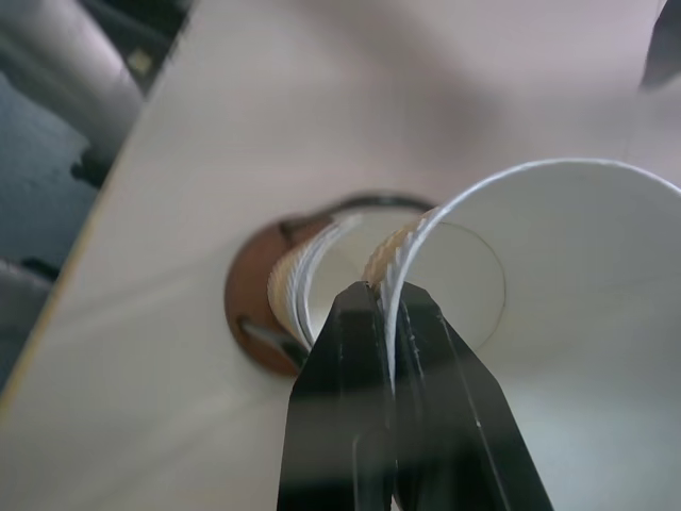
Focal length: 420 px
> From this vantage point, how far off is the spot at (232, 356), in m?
0.266 metres
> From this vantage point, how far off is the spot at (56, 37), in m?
0.390 metres
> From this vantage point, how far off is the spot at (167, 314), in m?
0.253 metres
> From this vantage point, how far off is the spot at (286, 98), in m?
0.292 metres
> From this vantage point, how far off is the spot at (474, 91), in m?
0.355 metres
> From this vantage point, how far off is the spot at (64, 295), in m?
0.235 metres
